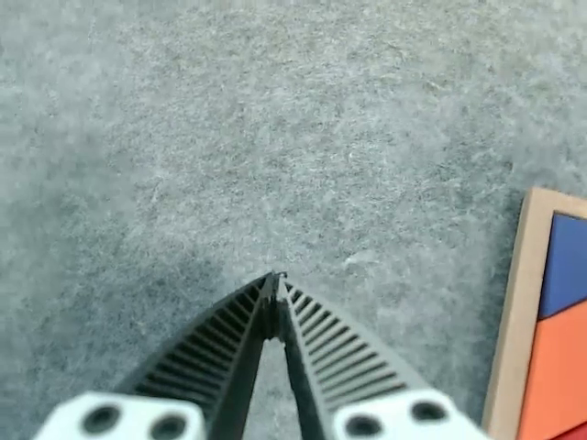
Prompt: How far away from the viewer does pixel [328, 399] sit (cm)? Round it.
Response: 8

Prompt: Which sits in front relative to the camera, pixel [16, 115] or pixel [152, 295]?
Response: pixel [152, 295]

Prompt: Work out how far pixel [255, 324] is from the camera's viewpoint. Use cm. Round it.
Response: 11

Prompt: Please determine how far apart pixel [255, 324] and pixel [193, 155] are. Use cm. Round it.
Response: 13

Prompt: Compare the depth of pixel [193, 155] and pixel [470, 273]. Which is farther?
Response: pixel [193, 155]

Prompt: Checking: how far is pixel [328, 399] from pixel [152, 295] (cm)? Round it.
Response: 13

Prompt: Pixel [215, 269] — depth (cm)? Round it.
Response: 19

